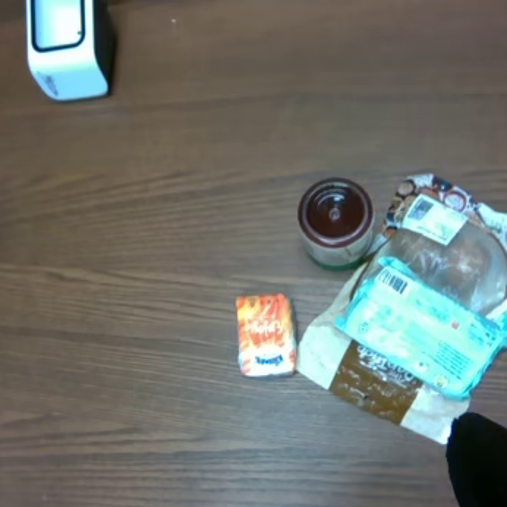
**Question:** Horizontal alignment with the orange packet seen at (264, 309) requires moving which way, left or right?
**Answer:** right

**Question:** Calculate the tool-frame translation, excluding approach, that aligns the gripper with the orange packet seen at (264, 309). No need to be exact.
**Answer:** right 4 cm; down 16 cm

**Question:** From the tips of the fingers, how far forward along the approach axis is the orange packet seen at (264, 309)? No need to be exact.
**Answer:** 32 cm

